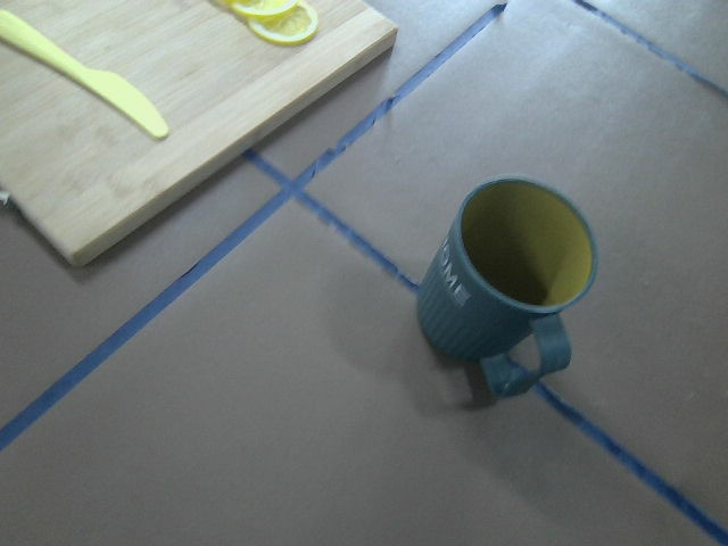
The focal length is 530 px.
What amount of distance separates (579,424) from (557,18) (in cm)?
45.4

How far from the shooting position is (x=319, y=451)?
0.312 m

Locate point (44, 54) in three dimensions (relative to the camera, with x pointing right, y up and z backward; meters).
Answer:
(-0.248, 0.172, -0.408)

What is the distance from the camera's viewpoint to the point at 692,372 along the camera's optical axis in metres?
0.380

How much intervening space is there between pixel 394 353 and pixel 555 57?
15.06 inches

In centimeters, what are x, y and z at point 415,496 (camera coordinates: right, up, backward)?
(3.0, -12.8, -30.8)

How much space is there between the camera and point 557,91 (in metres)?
0.519

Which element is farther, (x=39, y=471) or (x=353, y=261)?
(x=353, y=261)

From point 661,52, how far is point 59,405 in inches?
25.81

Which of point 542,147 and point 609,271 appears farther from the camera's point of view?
point 542,147

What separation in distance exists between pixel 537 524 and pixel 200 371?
221 millimetres

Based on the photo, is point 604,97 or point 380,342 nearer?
point 380,342

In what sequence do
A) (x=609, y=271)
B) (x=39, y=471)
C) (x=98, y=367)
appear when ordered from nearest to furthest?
1. (x=39, y=471)
2. (x=98, y=367)
3. (x=609, y=271)

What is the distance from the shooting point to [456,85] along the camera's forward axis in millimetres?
498

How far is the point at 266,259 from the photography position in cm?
37.1

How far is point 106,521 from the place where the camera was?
27.6 cm

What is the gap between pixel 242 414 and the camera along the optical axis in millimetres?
315

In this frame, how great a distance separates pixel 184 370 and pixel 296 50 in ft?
0.952

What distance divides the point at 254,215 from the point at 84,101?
153mm

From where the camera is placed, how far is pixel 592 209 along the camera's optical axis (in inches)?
17.54

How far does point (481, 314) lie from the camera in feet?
0.966

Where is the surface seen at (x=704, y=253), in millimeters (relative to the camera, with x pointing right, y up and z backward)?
(284, 19, -440)

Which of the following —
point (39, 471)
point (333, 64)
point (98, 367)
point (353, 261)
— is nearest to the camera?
point (39, 471)
